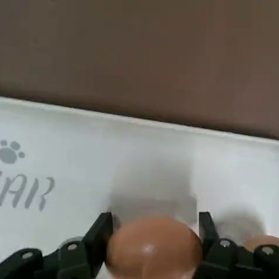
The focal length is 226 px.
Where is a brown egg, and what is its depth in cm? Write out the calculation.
Position in the image: (153, 250)
Edges: (107, 248), (200, 248)
Size in the image = 200 - 107 = 93 px
True size: about 5.2 cm
Distance from the camera = focal length * true size / size in the image = 226 * 5.2 / 93 = 12.6 cm
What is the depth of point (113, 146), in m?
0.151
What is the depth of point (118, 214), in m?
0.156
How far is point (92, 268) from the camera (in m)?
0.109
